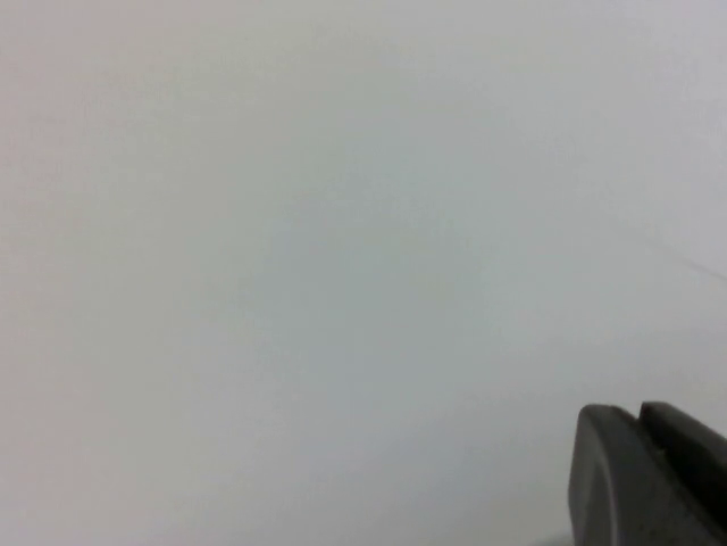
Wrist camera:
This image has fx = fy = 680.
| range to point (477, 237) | 40.7 centimeters |
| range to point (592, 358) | 45.2 centimeters |
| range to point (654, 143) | 40.7 centimeters |
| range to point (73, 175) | 40.8 centimeters |
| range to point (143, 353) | 40.3 centimeters |
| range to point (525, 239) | 41.1 centimeters |
